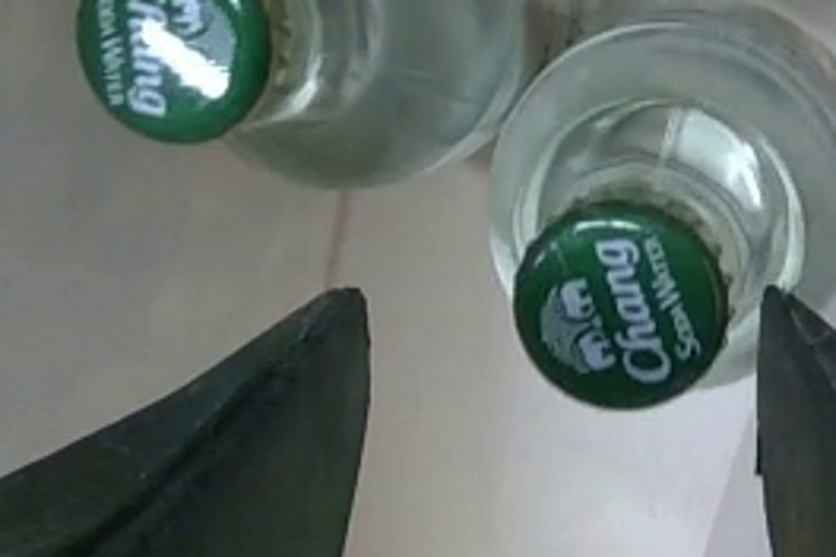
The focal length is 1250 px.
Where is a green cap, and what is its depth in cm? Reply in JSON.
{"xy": [622, 311], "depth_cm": 15.3}
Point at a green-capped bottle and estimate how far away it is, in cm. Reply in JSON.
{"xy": [356, 4], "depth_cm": 18.1}
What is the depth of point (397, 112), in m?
0.200
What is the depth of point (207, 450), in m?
0.094
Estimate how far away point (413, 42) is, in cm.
19.6
